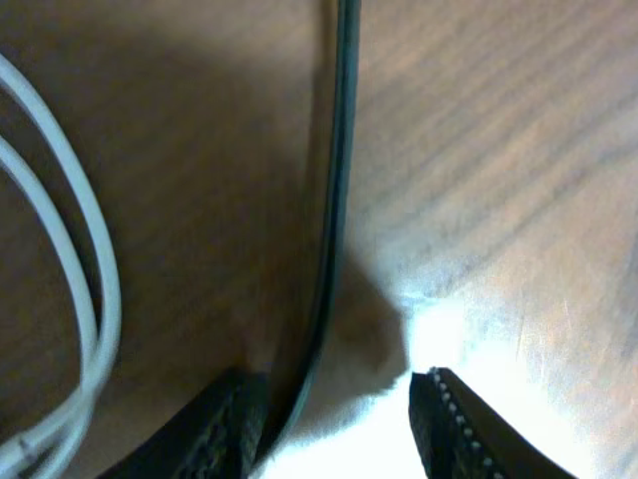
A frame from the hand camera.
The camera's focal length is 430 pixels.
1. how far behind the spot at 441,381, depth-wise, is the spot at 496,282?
The spot at 496,282 is 0.022 metres farther back.
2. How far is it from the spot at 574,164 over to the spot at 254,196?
roughly 0.079 metres
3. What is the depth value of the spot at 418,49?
About 0.094 metres from the camera.
